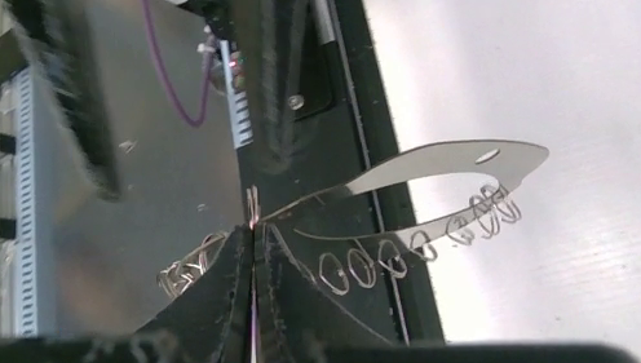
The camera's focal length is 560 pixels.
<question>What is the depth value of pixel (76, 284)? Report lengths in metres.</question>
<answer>0.640</answer>
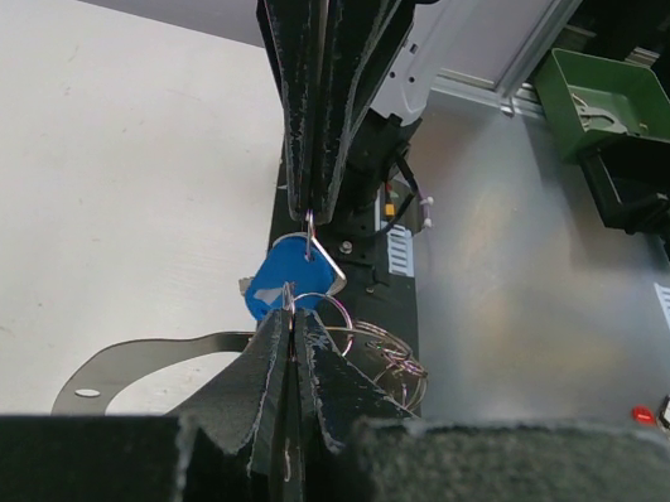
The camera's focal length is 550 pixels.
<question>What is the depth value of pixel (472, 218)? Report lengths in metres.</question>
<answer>0.688</answer>
